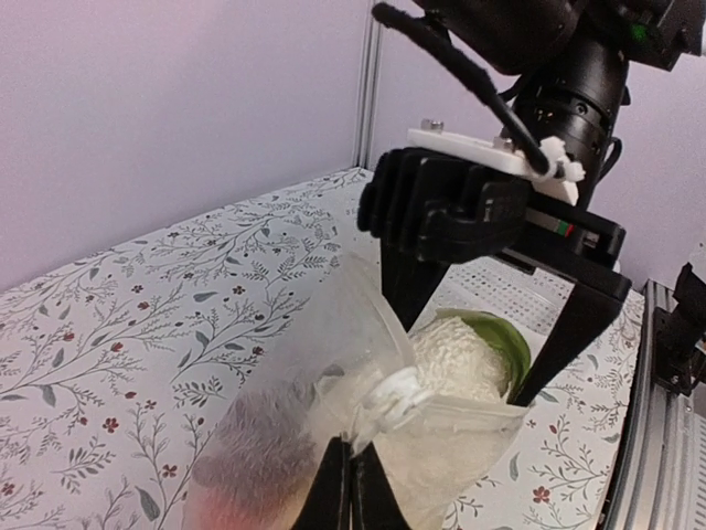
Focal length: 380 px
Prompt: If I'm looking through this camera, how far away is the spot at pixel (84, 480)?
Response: 22.8 centimeters

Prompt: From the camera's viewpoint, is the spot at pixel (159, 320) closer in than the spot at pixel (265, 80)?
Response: Yes

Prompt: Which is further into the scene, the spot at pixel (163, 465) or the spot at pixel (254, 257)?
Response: The spot at pixel (254, 257)

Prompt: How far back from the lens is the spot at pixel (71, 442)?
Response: 25.4 centimeters

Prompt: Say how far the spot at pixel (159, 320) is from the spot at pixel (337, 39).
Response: 66.0 centimeters

